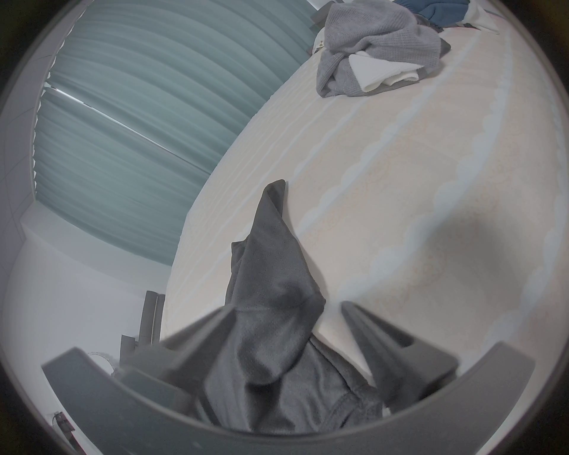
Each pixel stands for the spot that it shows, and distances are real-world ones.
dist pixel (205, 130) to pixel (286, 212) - 130.6 cm
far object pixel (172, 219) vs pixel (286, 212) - pixel (172, 219)
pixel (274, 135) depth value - 32.2 cm
